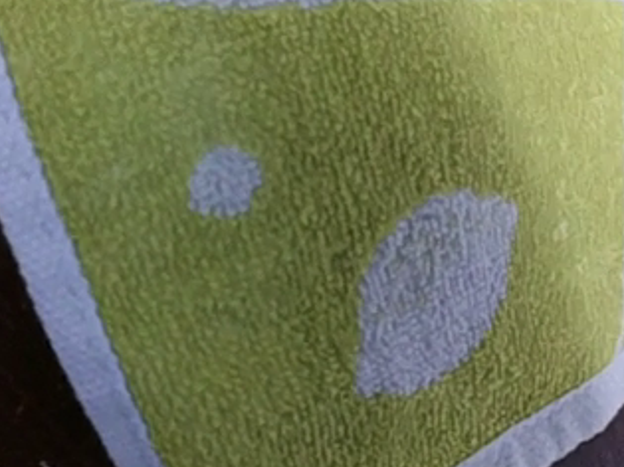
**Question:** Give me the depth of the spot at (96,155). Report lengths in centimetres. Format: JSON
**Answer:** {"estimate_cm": 7.9}

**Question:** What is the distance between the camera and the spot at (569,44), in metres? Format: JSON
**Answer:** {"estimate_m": 0.114}

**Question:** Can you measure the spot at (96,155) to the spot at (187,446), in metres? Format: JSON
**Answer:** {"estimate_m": 0.041}

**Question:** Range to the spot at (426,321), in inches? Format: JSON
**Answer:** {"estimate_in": 4.2}

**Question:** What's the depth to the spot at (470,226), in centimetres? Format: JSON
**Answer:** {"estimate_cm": 10.9}

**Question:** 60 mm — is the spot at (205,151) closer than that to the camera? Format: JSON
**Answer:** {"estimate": false}

